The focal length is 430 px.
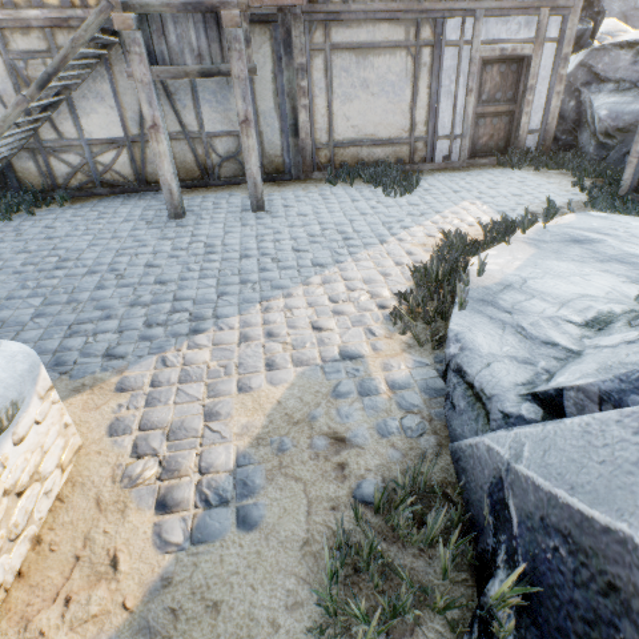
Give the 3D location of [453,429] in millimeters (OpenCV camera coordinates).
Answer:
(985, 798, 3086)

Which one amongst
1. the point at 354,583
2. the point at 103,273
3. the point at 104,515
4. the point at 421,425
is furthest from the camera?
the point at 103,273

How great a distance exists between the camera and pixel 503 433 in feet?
7.96

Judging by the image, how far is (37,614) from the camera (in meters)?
2.36

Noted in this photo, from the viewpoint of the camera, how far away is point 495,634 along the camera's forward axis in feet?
6.31

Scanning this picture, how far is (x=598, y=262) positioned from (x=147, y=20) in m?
6.63

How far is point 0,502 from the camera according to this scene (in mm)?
2456

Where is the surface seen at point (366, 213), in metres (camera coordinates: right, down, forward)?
(0.82, -1.82, 7.19)

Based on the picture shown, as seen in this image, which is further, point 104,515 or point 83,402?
point 83,402

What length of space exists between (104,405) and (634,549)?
11.8 feet

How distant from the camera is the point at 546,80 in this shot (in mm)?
8742

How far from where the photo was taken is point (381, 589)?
225 centimetres

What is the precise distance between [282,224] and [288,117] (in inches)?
114

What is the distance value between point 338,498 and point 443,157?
8.53 meters

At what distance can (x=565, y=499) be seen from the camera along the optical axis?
5.70 ft

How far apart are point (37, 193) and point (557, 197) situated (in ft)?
32.4

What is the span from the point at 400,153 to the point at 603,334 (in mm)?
7208

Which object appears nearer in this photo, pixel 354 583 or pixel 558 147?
pixel 354 583

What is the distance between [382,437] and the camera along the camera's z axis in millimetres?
3156

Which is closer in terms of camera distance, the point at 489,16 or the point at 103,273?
the point at 103,273

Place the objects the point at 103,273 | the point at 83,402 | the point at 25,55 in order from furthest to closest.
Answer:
the point at 25,55, the point at 103,273, the point at 83,402

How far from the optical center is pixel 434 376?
3.67 m

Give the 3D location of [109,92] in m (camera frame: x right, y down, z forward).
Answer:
(-3.79, -4.15, 7.86)
